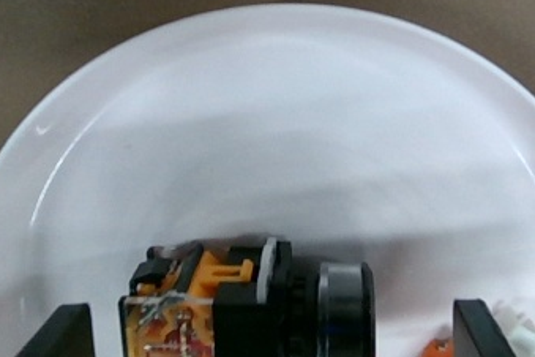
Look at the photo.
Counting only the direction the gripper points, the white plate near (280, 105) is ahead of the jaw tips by 13 mm.
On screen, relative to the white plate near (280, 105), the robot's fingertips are lower.
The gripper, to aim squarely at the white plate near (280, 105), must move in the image up.
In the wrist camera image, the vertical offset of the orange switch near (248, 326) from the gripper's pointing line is 1 mm down.
